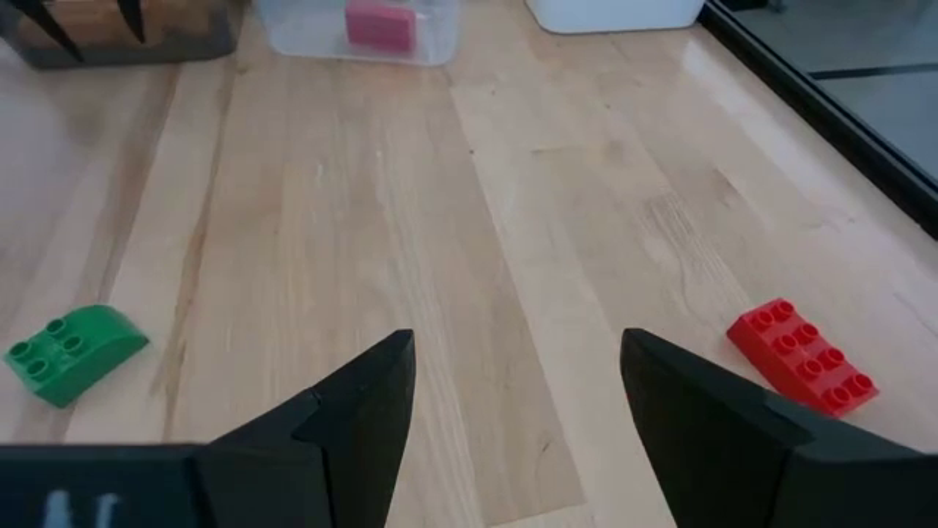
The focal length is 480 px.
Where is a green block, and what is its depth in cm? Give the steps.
Location: (60, 361)
Edge pixels: (52, 319), (98, 379)
Span in the image = √((98 − 52)² + (379 − 319)²) = 76 px
Physical span ≈ 3.6 cm
Distance = focal length × physical span ÷ span in the image = 480 × 3.6 ÷ 76 = 22.7 cm
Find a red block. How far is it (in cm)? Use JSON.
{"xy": [809, 371], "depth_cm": 22.6}
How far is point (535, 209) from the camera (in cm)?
31.8
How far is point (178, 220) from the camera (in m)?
0.297
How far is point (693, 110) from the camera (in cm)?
40.2
